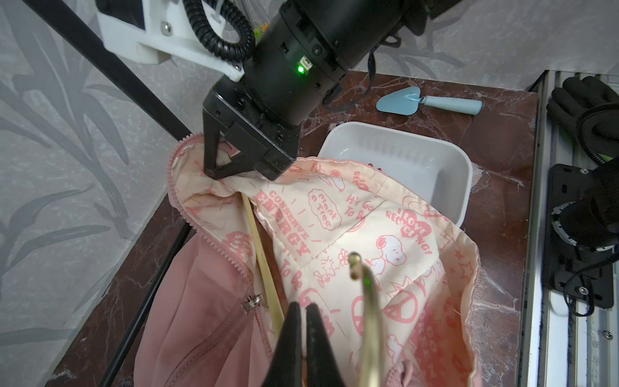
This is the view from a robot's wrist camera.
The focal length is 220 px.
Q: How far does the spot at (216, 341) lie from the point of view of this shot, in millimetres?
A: 229
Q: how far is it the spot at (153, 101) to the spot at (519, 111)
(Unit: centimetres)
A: 62.8
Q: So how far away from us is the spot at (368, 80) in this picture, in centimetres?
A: 54.0
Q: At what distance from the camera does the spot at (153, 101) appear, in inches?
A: 10.2
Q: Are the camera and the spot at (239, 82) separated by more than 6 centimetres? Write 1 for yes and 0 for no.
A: 1
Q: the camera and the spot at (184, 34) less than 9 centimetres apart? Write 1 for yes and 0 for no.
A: 0
